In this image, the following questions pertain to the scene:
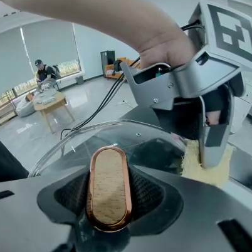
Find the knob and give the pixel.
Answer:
(109,191)

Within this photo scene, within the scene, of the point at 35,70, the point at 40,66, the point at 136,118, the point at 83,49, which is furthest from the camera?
the point at 83,49

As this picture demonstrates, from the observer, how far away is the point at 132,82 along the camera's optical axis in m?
0.104

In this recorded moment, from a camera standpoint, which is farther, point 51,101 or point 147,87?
point 51,101

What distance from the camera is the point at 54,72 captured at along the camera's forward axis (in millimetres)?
2077

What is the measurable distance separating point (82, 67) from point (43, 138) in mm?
3179

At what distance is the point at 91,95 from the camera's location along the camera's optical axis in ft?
7.387

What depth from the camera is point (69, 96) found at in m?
2.325

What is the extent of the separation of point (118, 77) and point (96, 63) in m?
1.511

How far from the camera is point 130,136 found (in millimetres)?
205

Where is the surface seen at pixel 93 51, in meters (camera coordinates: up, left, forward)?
(3.002, 1.219, 2.996)

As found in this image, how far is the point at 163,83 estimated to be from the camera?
0.294 feet

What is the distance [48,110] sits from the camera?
1054 millimetres

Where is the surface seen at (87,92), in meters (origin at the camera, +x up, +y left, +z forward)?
(0.946, 1.048, 2.418)

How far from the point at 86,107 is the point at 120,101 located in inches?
28.38

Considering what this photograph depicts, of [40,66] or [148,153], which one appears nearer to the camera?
[148,153]

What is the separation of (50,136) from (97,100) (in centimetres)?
122.7

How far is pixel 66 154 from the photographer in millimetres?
170
